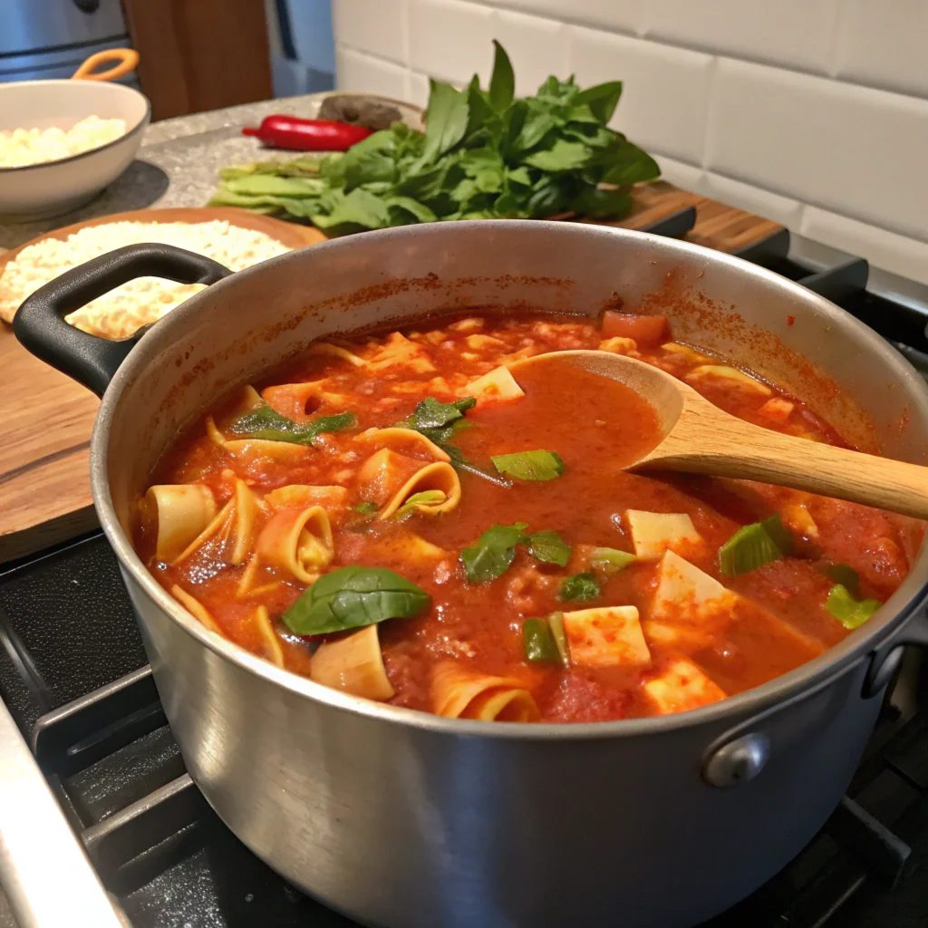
I'm trying to tell which is farther from the camera, the red chili pepper at (307, 133) or the white cheese cube at (606, 638). the red chili pepper
Which object, the rolled pasta piece at (479, 695) or the bunch of fresh basil at (464, 160), has more distance to the camera? the bunch of fresh basil
What's the range from the camera to the chopped green pepper at (750, 547)? Round it. 17 inches
